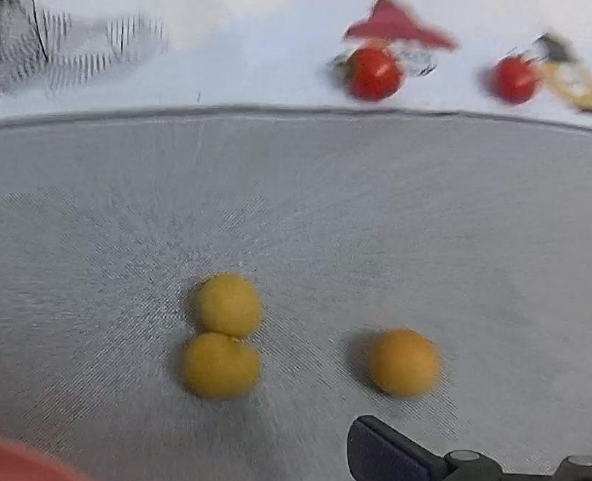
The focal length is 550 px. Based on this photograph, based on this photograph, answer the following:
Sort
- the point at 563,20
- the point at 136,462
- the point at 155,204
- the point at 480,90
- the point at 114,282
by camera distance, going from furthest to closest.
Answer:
the point at 563,20
the point at 480,90
the point at 155,204
the point at 114,282
the point at 136,462

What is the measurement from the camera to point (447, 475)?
9.8 centimetres

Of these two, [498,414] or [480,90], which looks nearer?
[498,414]

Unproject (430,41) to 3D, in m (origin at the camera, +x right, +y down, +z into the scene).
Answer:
(0.094, -0.132, 0.342)

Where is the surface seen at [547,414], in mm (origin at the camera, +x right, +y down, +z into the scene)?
(124, 78, 231)

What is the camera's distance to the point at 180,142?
269 millimetres

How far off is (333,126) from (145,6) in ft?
0.469

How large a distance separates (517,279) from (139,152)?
0.666 feet

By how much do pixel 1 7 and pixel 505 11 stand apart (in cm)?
35.7

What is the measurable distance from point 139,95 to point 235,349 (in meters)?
0.154

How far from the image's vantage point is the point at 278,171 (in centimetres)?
27.0

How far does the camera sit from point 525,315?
0.255m

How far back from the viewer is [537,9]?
382 millimetres

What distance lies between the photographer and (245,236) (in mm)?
249

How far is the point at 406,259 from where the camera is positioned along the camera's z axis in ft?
0.845

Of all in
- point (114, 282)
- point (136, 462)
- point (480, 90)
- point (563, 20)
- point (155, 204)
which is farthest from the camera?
point (563, 20)

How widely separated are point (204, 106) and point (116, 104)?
1.87 inches

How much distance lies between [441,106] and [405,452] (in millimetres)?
245

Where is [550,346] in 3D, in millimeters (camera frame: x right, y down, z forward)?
(131, 49, 249)

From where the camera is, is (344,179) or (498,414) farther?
(344,179)

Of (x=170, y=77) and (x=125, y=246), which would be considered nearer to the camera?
(x=125, y=246)

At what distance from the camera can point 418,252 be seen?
261mm

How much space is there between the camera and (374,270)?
0.252 meters
